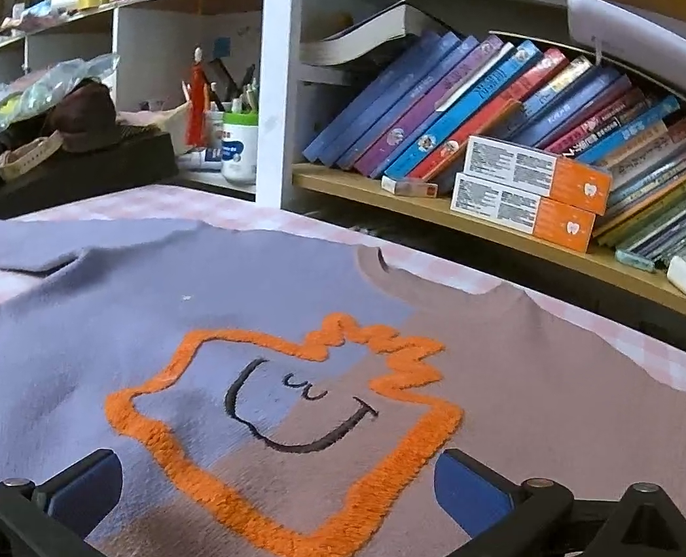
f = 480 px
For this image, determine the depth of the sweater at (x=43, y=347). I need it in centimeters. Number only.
23.1
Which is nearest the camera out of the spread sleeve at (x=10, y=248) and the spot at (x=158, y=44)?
spread sleeve at (x=10, y=248)
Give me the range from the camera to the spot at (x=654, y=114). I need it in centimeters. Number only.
40.0
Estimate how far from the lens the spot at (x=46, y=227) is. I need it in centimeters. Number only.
42.8
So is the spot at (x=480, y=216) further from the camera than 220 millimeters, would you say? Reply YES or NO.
YES
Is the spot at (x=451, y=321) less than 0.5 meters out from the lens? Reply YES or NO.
YES
